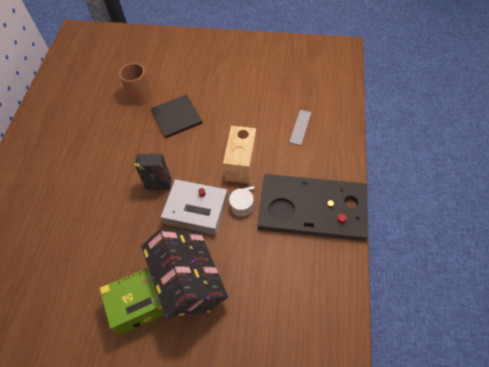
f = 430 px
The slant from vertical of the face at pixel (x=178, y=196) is 90°.
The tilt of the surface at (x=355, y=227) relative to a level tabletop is 0°.
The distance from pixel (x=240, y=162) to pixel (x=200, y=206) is 4 in.
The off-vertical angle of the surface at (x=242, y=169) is 2°.
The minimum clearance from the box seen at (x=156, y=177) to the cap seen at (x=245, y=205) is 5 in.
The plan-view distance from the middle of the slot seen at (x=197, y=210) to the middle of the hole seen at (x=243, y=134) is 6 in.
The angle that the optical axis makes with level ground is 59°.
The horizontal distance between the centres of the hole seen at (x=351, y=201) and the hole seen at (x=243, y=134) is 9 in.
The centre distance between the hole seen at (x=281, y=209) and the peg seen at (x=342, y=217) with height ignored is 4 in.
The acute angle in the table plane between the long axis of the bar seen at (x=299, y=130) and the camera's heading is 22°.
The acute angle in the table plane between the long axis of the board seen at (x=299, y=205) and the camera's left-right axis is 8°.
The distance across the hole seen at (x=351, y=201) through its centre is 1 in.
